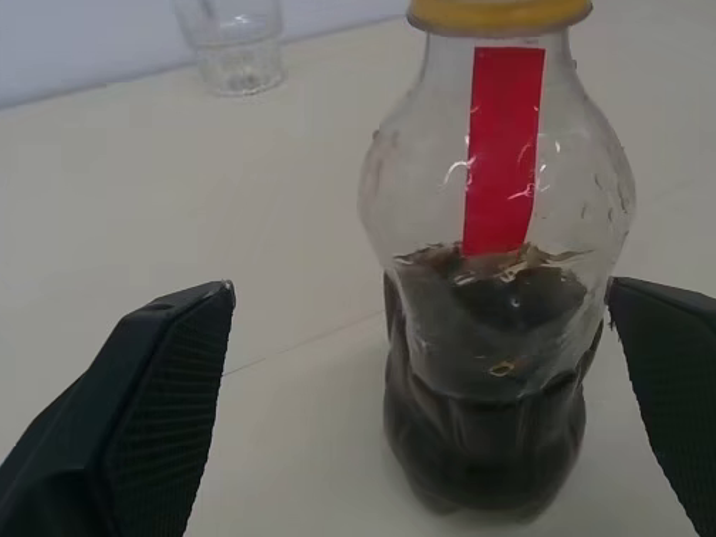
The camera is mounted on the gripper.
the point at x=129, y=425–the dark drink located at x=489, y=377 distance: 8.5 cm
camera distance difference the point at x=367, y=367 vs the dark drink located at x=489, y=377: 8.8 cm
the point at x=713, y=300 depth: 7.9 cm
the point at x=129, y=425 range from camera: 6.4 cm
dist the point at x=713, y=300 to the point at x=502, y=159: 4.0 cm
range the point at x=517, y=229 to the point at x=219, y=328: 5.7 cm
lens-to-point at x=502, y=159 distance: 9.8 cm
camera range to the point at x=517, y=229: 10.5 cm
